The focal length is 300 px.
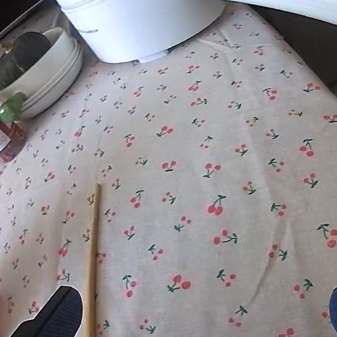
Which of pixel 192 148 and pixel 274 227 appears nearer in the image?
pixel 274 227

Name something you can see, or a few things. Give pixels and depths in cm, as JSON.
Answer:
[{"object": "white electric pot", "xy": [128, 4], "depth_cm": 30.9}]

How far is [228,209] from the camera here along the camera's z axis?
218 mm

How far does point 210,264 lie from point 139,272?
0.187 feet

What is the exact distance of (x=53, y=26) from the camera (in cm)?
56.8

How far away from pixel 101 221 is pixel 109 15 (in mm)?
241

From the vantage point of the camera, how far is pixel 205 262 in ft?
0.658

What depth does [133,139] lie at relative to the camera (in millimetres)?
308

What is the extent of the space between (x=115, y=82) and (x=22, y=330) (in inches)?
14.12

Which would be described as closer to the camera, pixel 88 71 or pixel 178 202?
pixel 178 202

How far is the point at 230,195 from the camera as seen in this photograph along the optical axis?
0.224m

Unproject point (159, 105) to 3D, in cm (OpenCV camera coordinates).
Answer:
(-1.1, -6.9, 32.5)

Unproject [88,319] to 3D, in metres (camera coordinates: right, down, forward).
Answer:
(-0.067, 0.116, 0.207)

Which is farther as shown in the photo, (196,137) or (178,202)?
(196,137)

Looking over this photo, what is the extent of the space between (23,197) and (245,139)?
26.6 cm

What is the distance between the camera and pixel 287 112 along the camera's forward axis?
0.249m

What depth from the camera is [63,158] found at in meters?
0.342

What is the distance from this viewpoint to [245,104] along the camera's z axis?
0.903ft
